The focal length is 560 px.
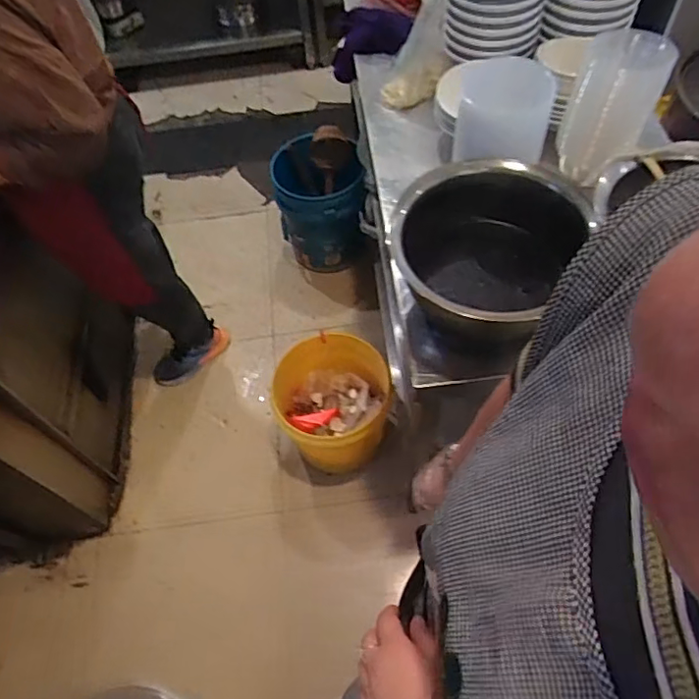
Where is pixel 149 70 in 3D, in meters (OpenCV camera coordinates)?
(-0.797, -1.114, 2.248)

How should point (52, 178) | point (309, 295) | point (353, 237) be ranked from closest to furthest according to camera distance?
point (52, 178) < point (353, 237) < point (309, 295)

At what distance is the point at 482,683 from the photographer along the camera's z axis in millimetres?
299

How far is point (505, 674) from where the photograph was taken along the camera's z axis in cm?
28.6

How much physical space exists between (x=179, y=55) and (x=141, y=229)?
4.467 feet

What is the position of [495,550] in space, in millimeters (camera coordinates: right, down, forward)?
(82, 113, 318)

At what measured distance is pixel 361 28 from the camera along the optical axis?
1200 millimetres

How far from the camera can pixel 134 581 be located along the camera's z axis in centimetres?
141.7

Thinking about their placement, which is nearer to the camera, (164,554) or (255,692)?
(255,692)

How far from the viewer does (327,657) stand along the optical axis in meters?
1.282

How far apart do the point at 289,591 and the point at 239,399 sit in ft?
1.880

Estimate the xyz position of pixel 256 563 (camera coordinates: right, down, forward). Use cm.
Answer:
(-23.3, 53.7, 141.8)

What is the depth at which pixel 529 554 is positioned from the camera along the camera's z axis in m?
0.296

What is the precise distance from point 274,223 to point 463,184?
1.272 m

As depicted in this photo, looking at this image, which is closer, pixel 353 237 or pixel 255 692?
pixel 255 692

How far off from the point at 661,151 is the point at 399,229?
39.2cm

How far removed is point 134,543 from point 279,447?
449 millimetres

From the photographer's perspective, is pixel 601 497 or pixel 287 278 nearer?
pixel 601 497

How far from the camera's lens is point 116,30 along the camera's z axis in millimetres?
2182

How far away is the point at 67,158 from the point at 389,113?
596 mm

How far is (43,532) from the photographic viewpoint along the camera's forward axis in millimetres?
1414

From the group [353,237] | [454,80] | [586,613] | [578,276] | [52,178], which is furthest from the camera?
[353,237]

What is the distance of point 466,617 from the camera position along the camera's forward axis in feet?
1.068
